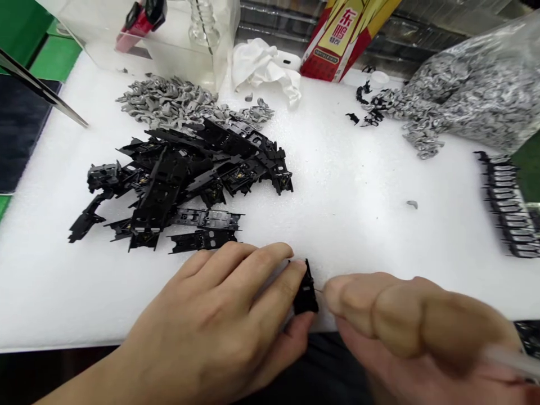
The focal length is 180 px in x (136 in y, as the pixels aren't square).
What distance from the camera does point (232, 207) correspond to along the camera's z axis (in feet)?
0.57

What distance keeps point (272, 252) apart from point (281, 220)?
62mm

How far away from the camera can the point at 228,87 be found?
212mm

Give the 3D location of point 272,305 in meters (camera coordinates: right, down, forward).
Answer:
(0.001, 0.087, 0.114)

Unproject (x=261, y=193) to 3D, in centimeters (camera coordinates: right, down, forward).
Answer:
(-0.9, -1.2, 18.6)

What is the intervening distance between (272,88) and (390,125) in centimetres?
17.0

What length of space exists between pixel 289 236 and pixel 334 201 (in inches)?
2.88

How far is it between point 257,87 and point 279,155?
0.14m

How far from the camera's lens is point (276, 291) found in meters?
0.12

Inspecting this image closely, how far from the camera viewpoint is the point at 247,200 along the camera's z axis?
0.592 feet

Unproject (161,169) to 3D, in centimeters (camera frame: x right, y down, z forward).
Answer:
(-7.7, -3.1, 12.2)

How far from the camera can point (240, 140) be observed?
0.16 m

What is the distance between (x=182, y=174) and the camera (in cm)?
13.3

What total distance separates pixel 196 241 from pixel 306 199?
0.403 ft

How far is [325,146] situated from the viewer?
22.1 centimetres

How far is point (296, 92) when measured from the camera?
213 millimetres

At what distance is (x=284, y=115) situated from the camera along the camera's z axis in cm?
22.0

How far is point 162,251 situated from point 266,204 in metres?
0.11
